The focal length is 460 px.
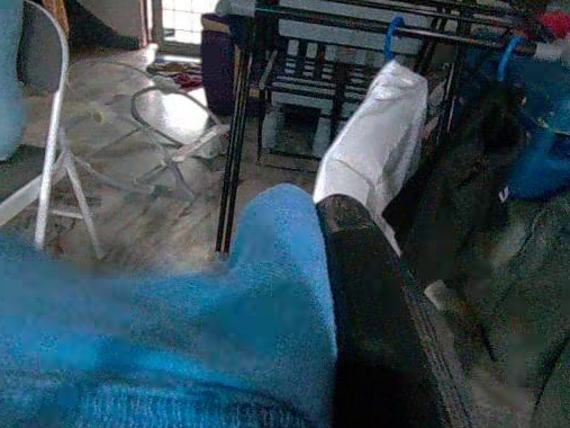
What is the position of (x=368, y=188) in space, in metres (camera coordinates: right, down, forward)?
(0.132, -0.041, 0.729)

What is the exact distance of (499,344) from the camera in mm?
1122

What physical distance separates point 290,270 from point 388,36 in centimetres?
67.7

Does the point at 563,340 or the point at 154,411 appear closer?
the point at 154,411

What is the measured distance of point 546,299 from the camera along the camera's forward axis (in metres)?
0.97

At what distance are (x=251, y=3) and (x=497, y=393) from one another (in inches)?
40.66

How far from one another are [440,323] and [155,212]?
1.55m

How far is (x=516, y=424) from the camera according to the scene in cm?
105.5

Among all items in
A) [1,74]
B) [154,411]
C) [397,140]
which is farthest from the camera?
[1,74]

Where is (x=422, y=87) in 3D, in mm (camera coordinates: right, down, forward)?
(233, -216, 772)

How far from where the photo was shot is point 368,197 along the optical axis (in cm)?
73.6

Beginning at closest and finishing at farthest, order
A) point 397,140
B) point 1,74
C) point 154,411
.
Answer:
1. point 154,411
2. point 397,140
3. point 1,74

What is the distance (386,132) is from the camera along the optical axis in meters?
0.73

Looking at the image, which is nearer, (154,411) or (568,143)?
(154,411)

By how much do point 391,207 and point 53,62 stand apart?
0.76 meters

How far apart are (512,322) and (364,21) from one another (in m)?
0.78

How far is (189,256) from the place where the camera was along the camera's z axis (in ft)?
4.56

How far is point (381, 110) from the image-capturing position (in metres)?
0.72

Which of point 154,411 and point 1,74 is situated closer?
point 154,411

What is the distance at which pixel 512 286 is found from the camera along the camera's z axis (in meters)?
1.10

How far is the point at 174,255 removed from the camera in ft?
4.54

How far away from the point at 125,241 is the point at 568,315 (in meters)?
1.17

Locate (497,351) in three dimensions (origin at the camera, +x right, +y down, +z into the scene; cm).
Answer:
(51.8, 33.5, 112.9)
